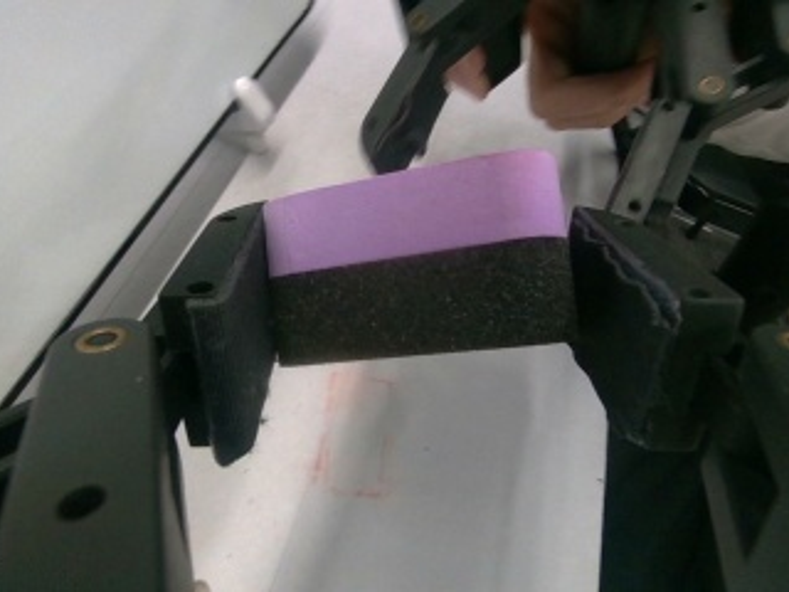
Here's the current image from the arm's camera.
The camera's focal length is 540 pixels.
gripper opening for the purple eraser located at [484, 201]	0.6 in
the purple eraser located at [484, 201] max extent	2.2 in
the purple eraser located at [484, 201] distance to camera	3.9 in
